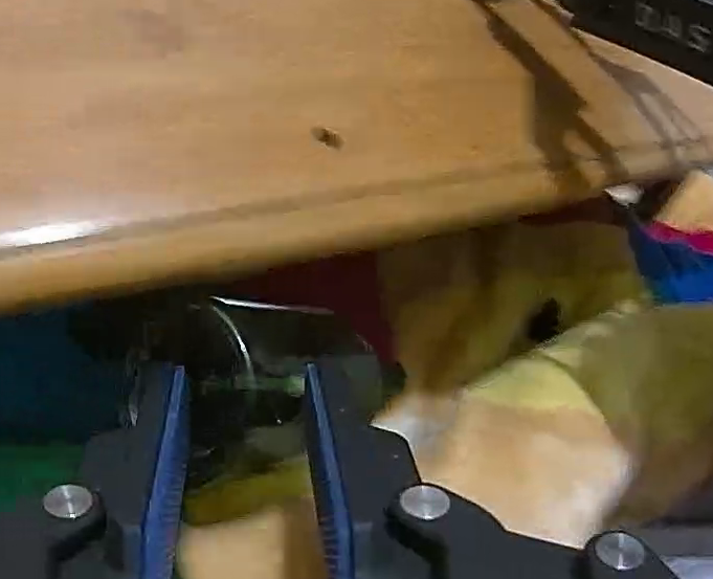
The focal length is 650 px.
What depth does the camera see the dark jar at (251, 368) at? 12.5 cm
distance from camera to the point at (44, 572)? 6.1 cm
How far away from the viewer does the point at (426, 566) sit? 7.4 cm
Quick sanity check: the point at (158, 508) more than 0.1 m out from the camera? No
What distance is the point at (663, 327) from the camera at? 23.0 cm
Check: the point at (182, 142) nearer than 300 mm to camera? Yes
